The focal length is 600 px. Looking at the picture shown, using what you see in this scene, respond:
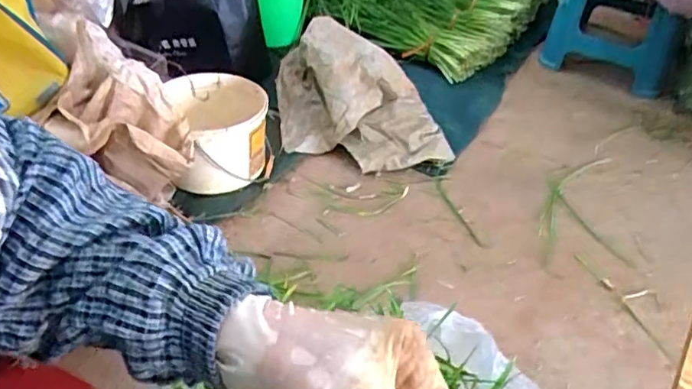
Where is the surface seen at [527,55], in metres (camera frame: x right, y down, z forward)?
(0.430, -0.330, 1.419)

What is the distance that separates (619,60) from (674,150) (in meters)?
0.24

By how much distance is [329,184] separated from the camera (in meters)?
1.15

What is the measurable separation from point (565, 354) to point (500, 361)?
0.806ft

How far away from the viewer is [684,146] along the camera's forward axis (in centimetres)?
124.9

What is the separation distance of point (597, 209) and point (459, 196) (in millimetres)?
256

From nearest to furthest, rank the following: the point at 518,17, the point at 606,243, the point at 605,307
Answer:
the point at 605,307 → the point at 606,243 → the point at 518,17

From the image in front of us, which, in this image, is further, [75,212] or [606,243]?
[606,243]

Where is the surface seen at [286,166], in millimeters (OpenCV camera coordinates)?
(-118, -54, 1185)

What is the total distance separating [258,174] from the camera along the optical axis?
112.4 cm

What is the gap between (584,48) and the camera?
4.294 feet

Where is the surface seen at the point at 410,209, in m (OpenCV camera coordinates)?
(0.120, 0.028, 1.114)

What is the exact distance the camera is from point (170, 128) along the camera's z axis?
99.4cm

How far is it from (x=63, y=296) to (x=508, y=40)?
1213 millimetres

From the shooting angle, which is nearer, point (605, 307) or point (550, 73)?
point (605, 307)

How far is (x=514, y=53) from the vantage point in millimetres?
1388

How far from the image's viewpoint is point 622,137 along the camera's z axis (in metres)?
1.26

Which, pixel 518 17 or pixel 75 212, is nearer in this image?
pixel 75 212

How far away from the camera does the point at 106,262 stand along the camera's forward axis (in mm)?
292

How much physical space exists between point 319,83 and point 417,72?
27.4 centimetres

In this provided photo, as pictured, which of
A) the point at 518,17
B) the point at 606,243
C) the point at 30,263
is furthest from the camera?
the point at 518,17

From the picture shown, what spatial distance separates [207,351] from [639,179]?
111.3 cm

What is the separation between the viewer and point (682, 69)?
134.0cm
